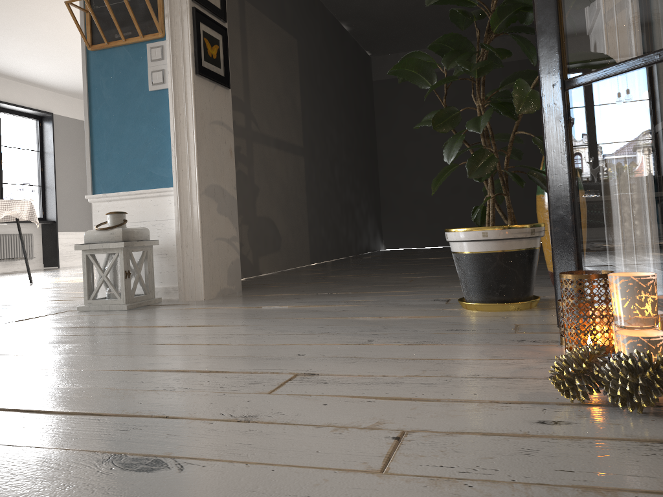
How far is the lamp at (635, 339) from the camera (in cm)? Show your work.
Opposite edges: (614, 339), (662, 343)
True size ≈ 9.3 cm
Size in pixels = √((662 - 614)² + (343 - 339)²) = 48 px
Focal length ≈ 570 px
Distance from the camera = focal length × true size / size in pixels = 570 × 9.3 / 48 = 110.4 cm
